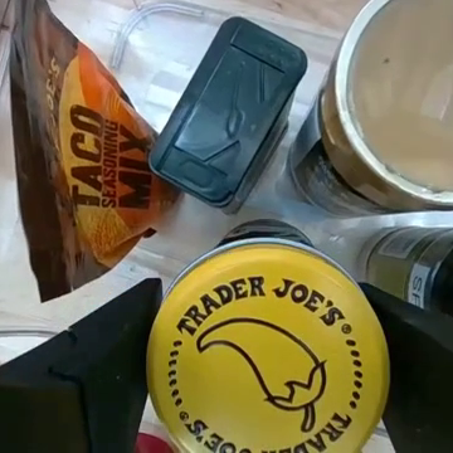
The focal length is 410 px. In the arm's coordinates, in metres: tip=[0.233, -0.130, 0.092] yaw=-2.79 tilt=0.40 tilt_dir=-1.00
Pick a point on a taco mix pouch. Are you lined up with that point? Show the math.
Taco mix pouch: pixel (95, 195)
Spot straight below the gripper: (259, 298)
Gap right in the picture: about -0.057 m
Gap up in the picture: about 0.031 m
Picture right, in the arm's axes = (cos(yaw), sin(yaw)) = (cos(-2.79), sin(-2.79)) = (-0.939, -0.344)
Picture up, in the arm's axes = (-sin(yaw), cos(yaw)) = (0.344, -0.939)
Move = gap right * picture right + gap up * picture up = -0.057 * (-0.939, -0.344) + 0.031 * (0.344, -0.939) = (0.064, -0.010) m
Target = tip + move = (0.233, -0.130) + (0.064, -0.010) = (0.297, -0.140) m
Length of the move = sqrt(0.064^2 + (-0.010)^2) = 0.065 m
Lined up (within 0.02 m)? 0.065 >= 0.02, so no
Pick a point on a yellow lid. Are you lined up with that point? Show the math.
Yellow lid: pixel (267, 360)
Spot straight below the gripper: (259, 298)
Gap right in the picture: about 0.002 m
Gap up in the picture: about -0.007 m
Picture right, in the arm's axes = (cos(yaw), sin(yaw)) = (cos(-2.79), sin(-2.79)) = (-0.939, -0.344)
Picture up, in the arm's axes = (-sin(yaw), cos(yaw)) = (0.344, -0.939)
Move = gap right * picture right + gap up * picture up = 0.002 * (-0.939, -0.344) + (-0.007) * (0.344, -0.939) = (-0.004, 0.006) m
Target = tip + move = (0.233, -0.130) + (-0.004, 0.006) = (0.229, -0.124) m
Length of the move = sqrt((-0.004)^2 + 0.006^2) = 0.007 m
Lined up (within 0.02 m)? 0.007 < 0.02, so yes
